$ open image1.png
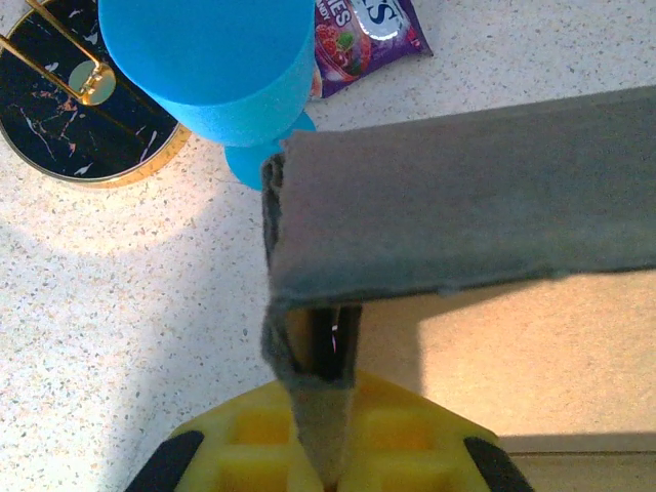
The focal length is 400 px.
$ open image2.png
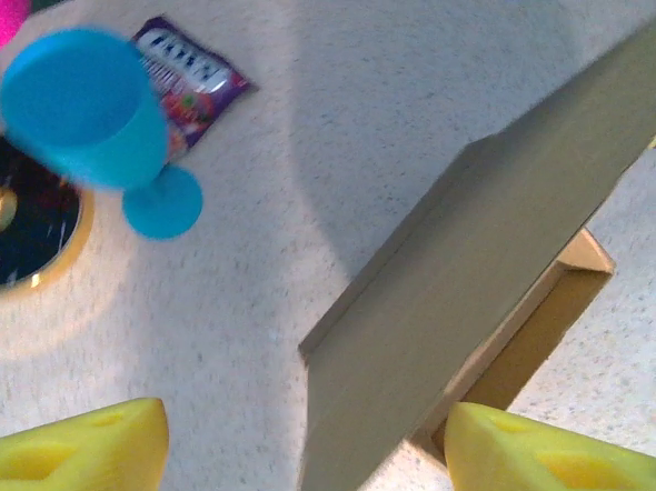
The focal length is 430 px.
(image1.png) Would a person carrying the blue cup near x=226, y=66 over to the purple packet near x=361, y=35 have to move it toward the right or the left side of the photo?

right

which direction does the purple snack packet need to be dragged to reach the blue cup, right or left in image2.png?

left

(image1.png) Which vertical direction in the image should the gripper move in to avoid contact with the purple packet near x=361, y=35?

down

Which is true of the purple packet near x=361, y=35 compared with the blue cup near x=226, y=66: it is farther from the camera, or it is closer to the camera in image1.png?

farther

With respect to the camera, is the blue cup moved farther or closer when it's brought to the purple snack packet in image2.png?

farther

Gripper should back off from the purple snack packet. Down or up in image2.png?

down

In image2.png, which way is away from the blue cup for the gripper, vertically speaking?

down

